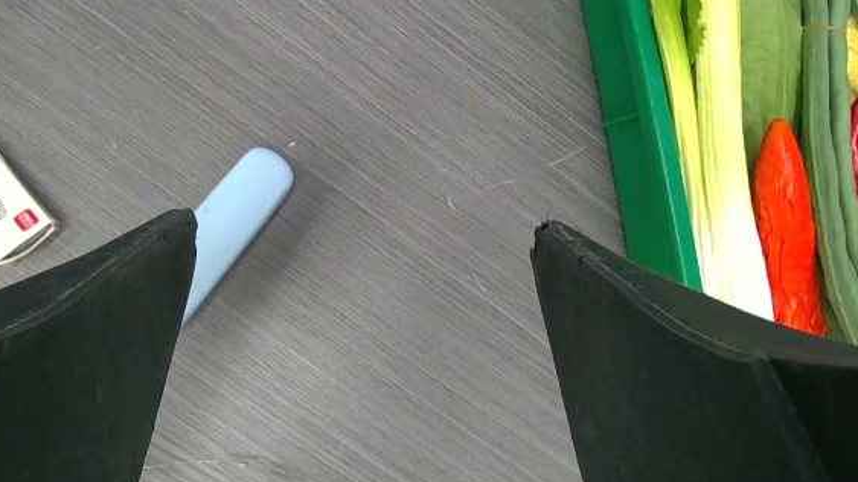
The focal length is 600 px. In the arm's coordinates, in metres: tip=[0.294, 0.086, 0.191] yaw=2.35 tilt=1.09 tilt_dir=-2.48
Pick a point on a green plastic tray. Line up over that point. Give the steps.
Green plastic tray: at (630, 73)
Going straight down, the gripper lands at: (293, 256)
Error right in the picture ≈ 0.179 m
Error up in the picture ≈ 0.102 m
Picture right, in the arm's axes = (cos(yaw), sin(yaw)) = (cos(2.35), sin(2.35)) = (-0.703, 0.711)
Picture up, in the arm's axes = (-sin(yaw), cos(yaw)) = (-0.711, -0.703)
Move = error right × picture right + error up × picture up = 0.179 × (-0.703, 0.711) + 0.102 × (-0.711, -0.703) = (-0.198, 0.056) m
New position = tip + move = (0.294, 0.086) + (-0.198, 0.056) = (0.096, 0.142) m
Length of the move = √((-0.198)² + 0.056²) = 0.206 m
Lined up already (within 0.02 m)? 0.206 ≥ 0.02, so no
